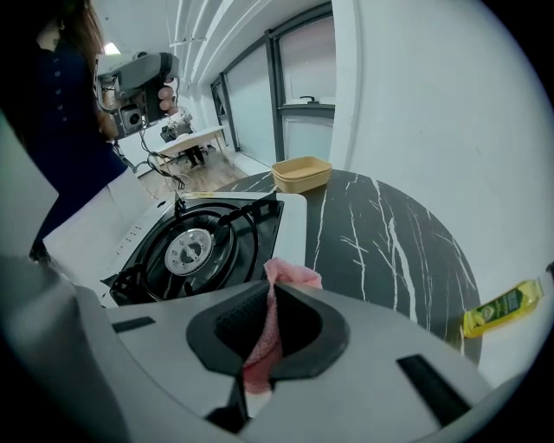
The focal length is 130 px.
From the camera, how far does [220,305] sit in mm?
65

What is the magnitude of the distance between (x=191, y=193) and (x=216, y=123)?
383.2cm

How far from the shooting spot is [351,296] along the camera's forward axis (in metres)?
0.16

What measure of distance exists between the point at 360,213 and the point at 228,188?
38.9 cm

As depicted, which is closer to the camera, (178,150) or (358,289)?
(358,289)

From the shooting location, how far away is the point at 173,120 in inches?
85.00

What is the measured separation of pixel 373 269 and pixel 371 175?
0.62 metres

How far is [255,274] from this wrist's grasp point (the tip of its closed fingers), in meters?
0.02

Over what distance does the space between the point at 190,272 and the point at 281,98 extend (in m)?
1.63

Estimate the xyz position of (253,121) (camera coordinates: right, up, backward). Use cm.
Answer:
(-33.4, 150.0, -175.5)

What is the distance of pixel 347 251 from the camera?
0.715 ft

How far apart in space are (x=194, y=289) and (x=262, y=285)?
7.4 centimetres

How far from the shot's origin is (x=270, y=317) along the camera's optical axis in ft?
0.32

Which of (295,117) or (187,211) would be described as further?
(295,117)

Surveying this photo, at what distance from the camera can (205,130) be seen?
2155 millimetres

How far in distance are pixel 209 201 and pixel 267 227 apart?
0.13m

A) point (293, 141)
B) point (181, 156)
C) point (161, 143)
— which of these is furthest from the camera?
point (181, 156)

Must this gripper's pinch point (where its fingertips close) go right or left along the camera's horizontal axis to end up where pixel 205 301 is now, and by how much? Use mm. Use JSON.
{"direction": "left", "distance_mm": 36}

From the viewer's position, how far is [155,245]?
6.07 inches

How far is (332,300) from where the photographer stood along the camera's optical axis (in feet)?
0.23

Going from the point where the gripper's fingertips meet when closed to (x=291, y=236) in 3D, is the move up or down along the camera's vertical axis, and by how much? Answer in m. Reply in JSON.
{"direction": "up", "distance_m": 0.030}

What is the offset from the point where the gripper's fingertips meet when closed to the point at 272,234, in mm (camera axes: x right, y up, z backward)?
(4, 32, -48)

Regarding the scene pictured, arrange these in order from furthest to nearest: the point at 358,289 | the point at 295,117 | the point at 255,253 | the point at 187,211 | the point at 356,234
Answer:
the point at 295,117, the point at 356,234, the point at 187,211, the point at 358,289, the point at 255,253

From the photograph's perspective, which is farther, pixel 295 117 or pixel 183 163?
pixel 183 163

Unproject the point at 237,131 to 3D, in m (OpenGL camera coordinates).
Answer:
(-0.779, 1.827, -2.407)

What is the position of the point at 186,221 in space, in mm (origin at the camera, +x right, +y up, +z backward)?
(-140, -7, -185)

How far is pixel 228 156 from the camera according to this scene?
8.551ft
